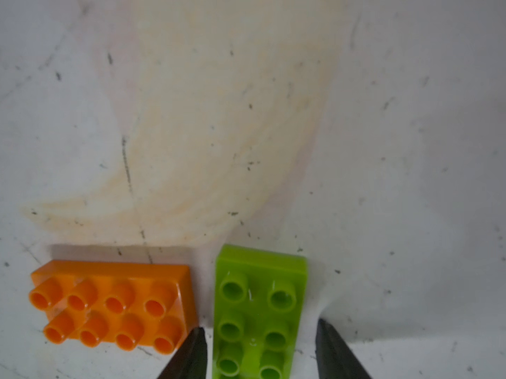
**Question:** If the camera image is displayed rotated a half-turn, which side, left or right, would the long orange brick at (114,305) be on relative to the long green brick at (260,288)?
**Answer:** right

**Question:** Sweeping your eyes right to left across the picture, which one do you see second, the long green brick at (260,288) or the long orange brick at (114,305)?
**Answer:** the long orange brick

